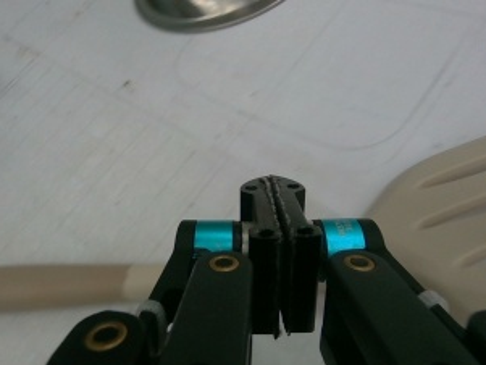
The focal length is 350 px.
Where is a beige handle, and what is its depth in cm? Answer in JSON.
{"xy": [25, 286], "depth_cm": 17.2}
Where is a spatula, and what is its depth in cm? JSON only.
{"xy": [483, 199], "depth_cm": 11.5}
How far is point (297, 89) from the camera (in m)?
0.184
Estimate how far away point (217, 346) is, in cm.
4.9
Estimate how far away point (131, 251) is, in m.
0.169
